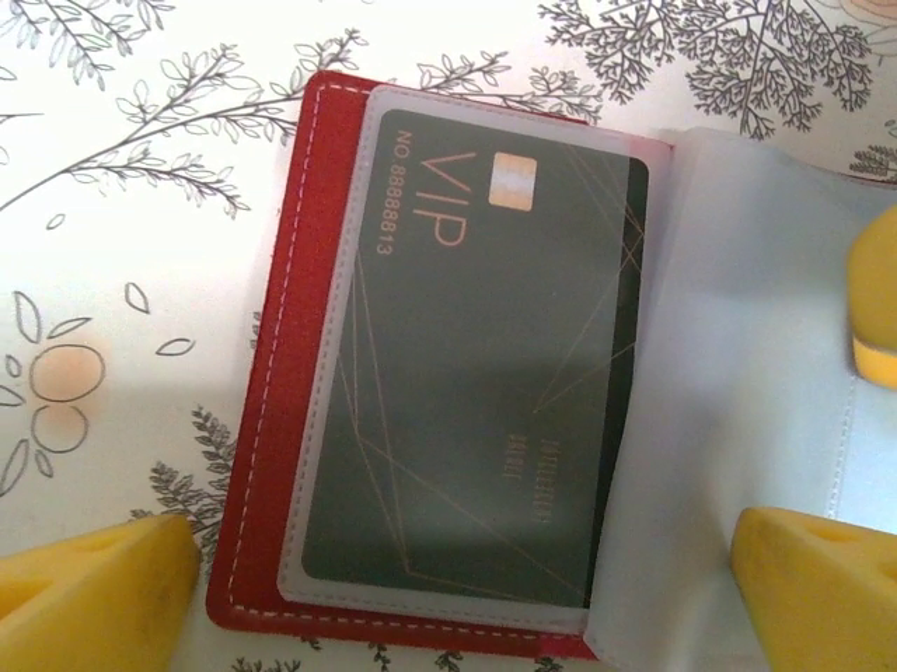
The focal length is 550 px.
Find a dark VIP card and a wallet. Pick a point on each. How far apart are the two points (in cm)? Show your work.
Dark VIP card: pixel (484, 374), depth: about 10.0 cm
Wallet: pixel (440, 381), depth: about 9.9 cm
Difference in the image plane: about 0.8 cm
Depth difference = 10.0 - 9.9 = 0.1 cm
Distance = sqrt(difference in the image plane^2 + depth difference^2) = sqrt(0.8^2 + 0.1^2) = 0.8 cm
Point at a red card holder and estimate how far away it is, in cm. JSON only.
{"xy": [244, 601], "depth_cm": 9.1}
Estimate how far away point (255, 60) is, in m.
0.12
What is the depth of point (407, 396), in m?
0.10
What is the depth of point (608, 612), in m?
0.09
